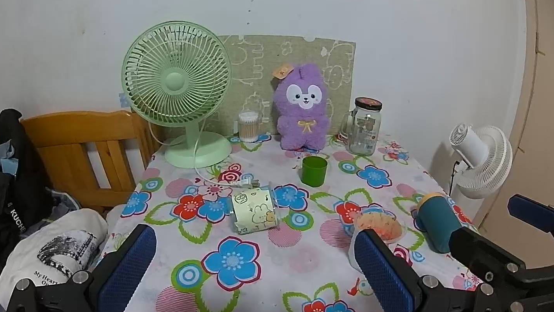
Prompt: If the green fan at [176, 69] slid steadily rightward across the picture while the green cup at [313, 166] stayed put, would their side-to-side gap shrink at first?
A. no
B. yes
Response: B

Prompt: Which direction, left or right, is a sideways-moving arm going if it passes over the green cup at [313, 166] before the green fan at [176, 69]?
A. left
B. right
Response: A

